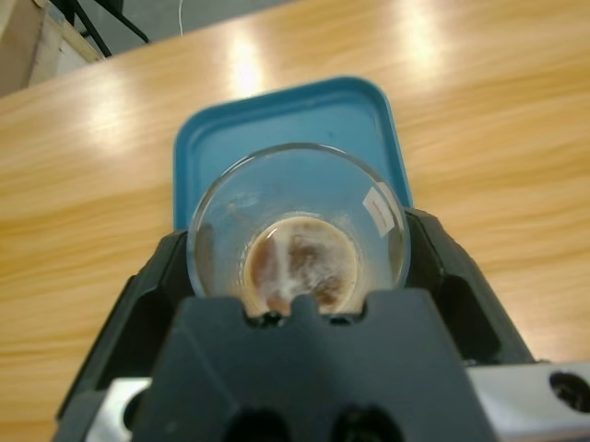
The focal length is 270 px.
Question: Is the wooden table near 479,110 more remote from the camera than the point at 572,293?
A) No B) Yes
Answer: B

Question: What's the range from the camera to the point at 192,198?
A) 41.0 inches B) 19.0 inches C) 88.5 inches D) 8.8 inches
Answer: D

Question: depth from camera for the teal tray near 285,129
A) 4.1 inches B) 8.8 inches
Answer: B

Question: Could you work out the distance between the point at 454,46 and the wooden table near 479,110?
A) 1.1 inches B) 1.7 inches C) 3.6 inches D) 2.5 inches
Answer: D

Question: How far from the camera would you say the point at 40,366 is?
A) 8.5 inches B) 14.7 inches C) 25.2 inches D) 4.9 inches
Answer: A

